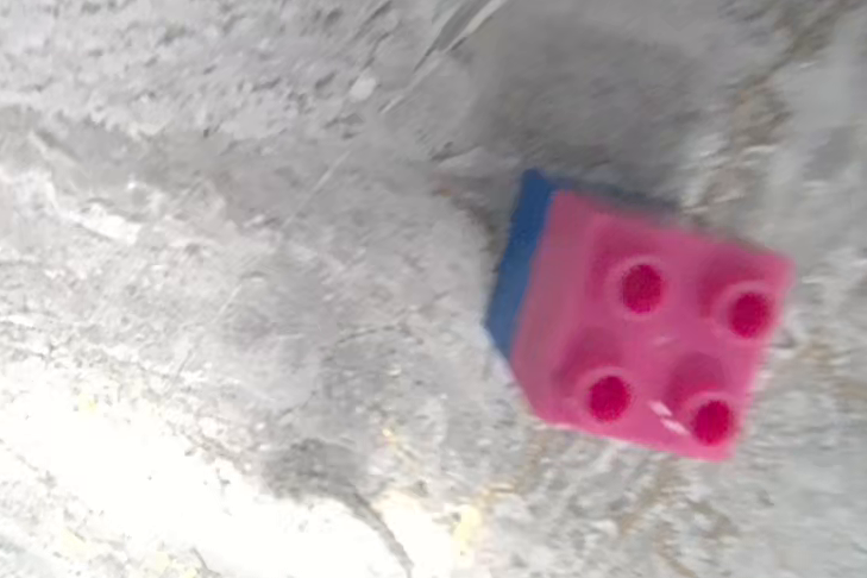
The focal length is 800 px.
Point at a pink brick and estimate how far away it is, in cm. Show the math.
Location: (653, 308)
Endpoints: (611, 437), (675, 228)
Apparent size = √((675 − 611)² + (437 − 228)²) = 219 px
Physical size ≈ 3.0 cm
Depth = focal length × physical size / apparent size = 800 × 3.0 / 219 = 11.0 cm
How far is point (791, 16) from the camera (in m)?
0.146
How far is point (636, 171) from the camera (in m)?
0.152
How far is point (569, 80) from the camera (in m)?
0.148
